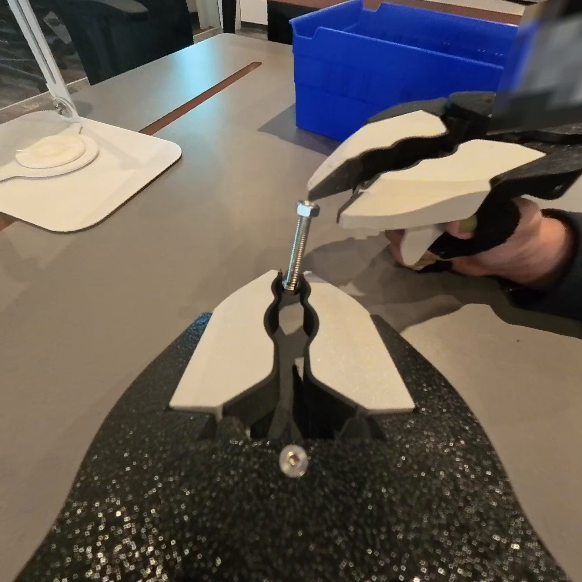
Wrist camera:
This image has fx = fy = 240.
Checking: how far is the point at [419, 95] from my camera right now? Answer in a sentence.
The depth is 9.8 inches.
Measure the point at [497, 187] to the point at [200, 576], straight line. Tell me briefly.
5.3 inches or so.
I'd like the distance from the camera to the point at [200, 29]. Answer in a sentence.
The camera is 121.9 inches from the point at [200, 29].
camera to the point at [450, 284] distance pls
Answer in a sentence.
That's 8.2 inches.
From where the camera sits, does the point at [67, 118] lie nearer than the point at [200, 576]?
no
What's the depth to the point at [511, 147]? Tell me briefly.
Looks like 4.2 inches.
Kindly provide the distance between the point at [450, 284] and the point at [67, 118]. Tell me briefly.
Best guess: 18.6 inches.
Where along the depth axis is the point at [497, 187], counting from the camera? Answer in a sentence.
It's roughly 3.7 inches from the lens.
